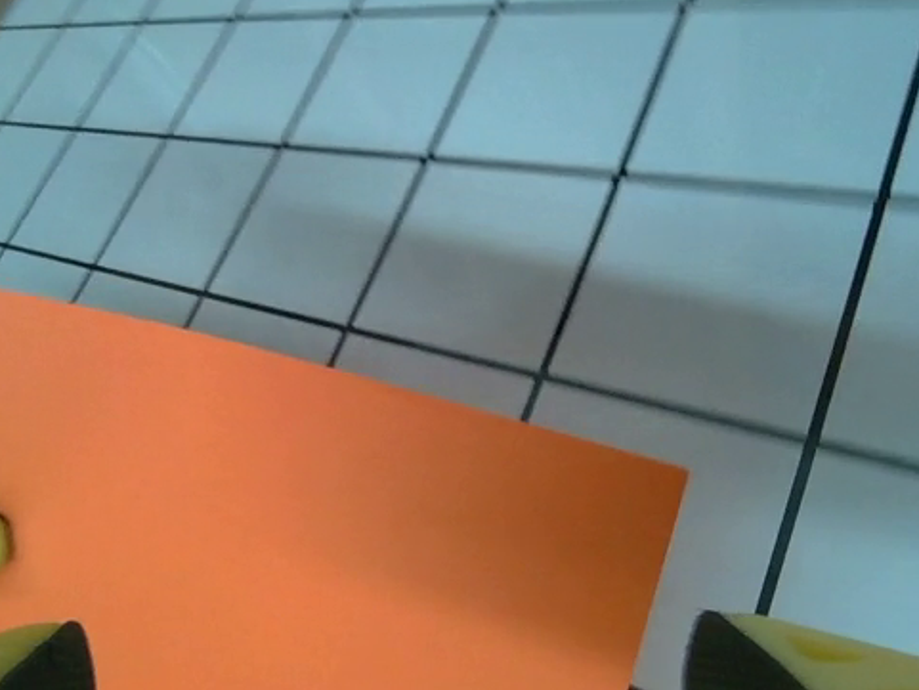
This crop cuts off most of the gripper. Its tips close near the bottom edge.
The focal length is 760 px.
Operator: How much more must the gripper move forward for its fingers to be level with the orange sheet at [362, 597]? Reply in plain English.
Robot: The approach-axis offset between the TCP and the orange sheet at [362, 597] is 7.4 cm.
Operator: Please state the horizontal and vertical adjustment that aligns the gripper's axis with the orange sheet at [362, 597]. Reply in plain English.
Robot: In gripper coordinates, pointing the fingers straight at the orange sheet at [362, 597] calls for a shift of 0.5 cm left and 5.8 cm down.
